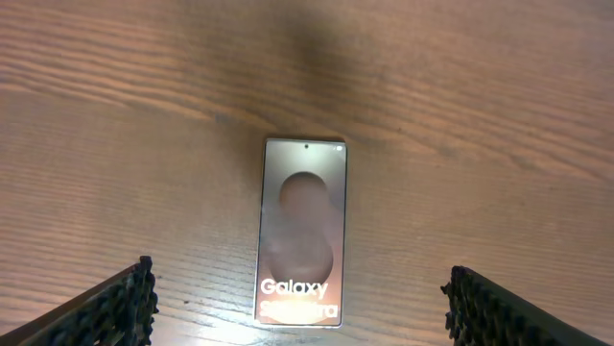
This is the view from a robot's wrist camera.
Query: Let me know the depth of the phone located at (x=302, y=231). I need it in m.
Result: 0.279
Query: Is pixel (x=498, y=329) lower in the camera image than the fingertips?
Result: yes
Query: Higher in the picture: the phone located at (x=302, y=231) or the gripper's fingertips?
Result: the phone located at (x=302, y=231)
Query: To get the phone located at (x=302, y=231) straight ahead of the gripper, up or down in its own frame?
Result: down
